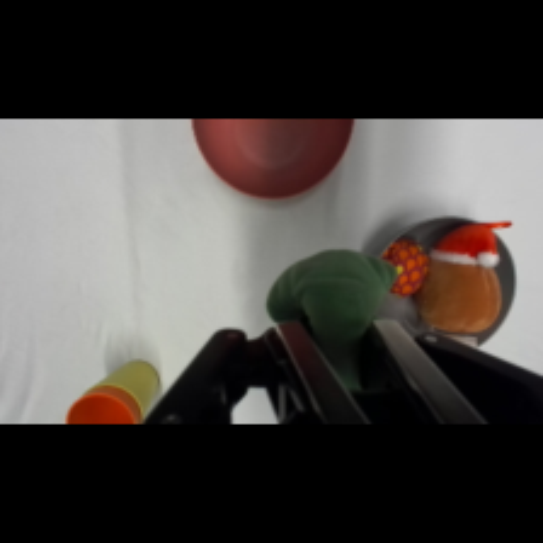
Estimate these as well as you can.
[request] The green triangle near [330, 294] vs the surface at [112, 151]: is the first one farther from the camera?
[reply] Nope
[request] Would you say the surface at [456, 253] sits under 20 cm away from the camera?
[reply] Nope
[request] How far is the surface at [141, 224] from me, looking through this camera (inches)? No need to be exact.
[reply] 15 in
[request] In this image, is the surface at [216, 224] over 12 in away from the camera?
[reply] Yep
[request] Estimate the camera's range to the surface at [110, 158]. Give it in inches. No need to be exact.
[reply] 15 in
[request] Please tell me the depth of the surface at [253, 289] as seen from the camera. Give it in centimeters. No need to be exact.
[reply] 41 cm
